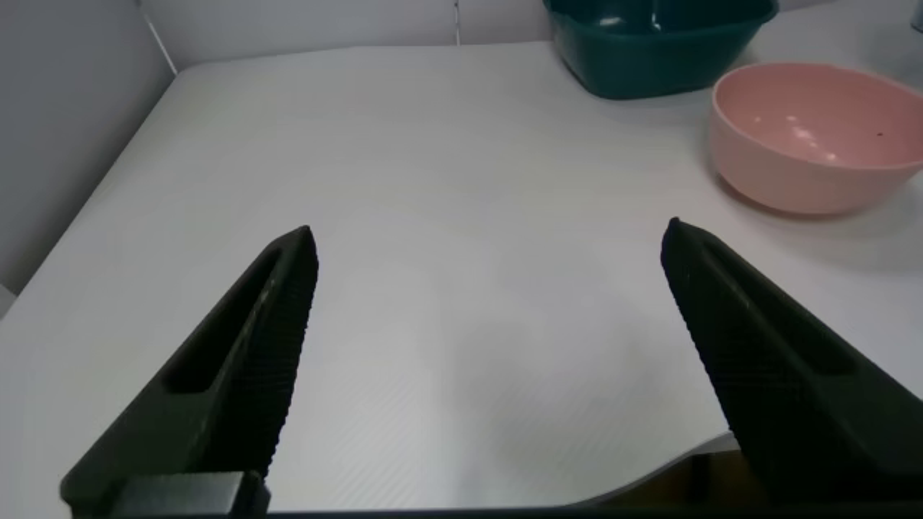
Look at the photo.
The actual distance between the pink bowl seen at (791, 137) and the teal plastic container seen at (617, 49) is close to 168 millimetres.
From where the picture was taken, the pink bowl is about 397 millimetres away.
